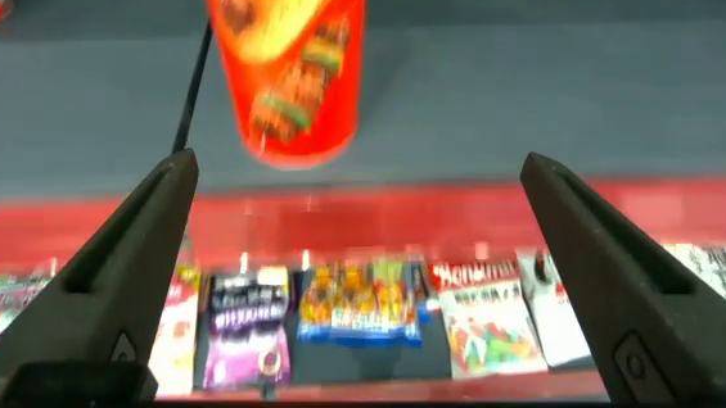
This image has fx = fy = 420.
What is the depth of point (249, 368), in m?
0.53
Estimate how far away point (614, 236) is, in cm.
9.3
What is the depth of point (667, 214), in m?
0.22
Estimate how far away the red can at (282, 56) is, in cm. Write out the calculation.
Real size ≈ 6.0 cm
Endpoints: (222, 56), (361, 56)
Size in the image = 361 - 222 = 139 px
Distance from the camera = focal length × real size / size in the image = 420 × 6.0 / 139 = 18.1 cm
